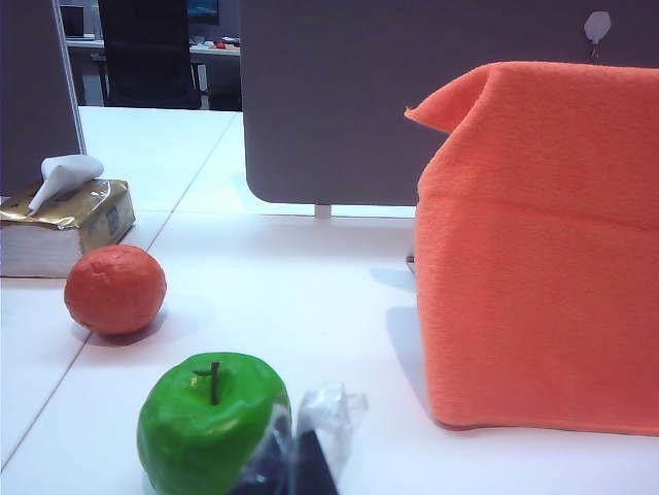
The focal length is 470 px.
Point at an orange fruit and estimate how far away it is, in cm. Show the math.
Location: (115, 290)
Endpoints: (91, 331), (139, 247)
Size in pixels = sqrt((139 - 91)^2 + (331 - 247)^2) = 97 px
Physical size: about 7.4 cm
Depth = focal length * physical size / size in pixels = 470 * 7.4 / 97 = 35.9 cm
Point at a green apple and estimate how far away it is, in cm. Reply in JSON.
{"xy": [212, 421], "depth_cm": 22.4}
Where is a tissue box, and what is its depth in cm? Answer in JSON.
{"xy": [67, 210], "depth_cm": 46.3}
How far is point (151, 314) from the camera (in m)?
0.382
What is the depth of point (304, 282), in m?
0.483
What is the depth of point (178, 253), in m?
0.526
